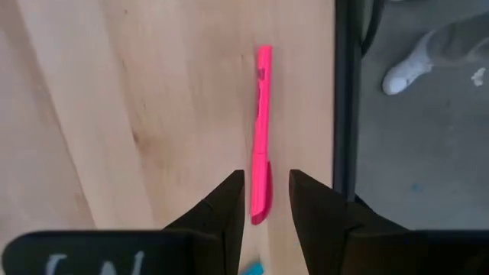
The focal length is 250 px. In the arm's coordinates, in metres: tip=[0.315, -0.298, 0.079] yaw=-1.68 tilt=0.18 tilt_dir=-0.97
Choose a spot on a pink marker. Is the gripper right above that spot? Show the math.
Pink marker: at (260, 163)
Spot straight below the gripper: (244, 139)
Error right in the image ≈ 0.012 m
Error up in the image ≈ -0.018 m
Image right, in the arm's axes = (cos(yaw), sin(yaw)) = (cos(-1.68), sin(-1.68)) = (-0.109, -0.994)
Image up, in the arm's axes = (-sin(yaw), cos(yaw)) = (0.994, -0.109)
Move = error right · image right + error up · image up = 0.012 · (-0.109, -0.994) + (-0.018) · (0.994, -0.109) = (-0.019, -0.010) m
Goal = tip + move = (0.315, -0.298) + (-0.019, -0.010) = (0.296, -0.308) m
Distance to move = √((-0.019)² + (-0.010)²) = 0.021 m
Lined up (within 0.02 m)? 0.021 ≥ 0.02, so no
